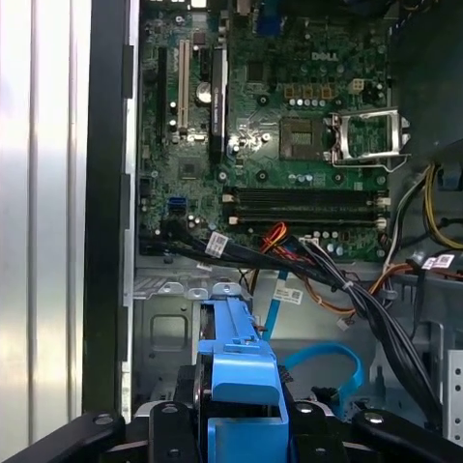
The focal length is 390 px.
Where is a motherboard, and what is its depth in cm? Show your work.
Pixel: (285, 124)
Endpoints: (261, 236), (268, 18)
Span in pixels = √((268 - 261)² + (236 - 18)²) = 218 px
Real span ≈ 21.0 cm
Distance from the camera = focal length · real span / span in pixels = 390 · 21.0 / 218 = 37.6 cm
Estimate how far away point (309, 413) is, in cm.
11.1
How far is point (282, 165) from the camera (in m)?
0.376
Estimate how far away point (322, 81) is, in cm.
37.7
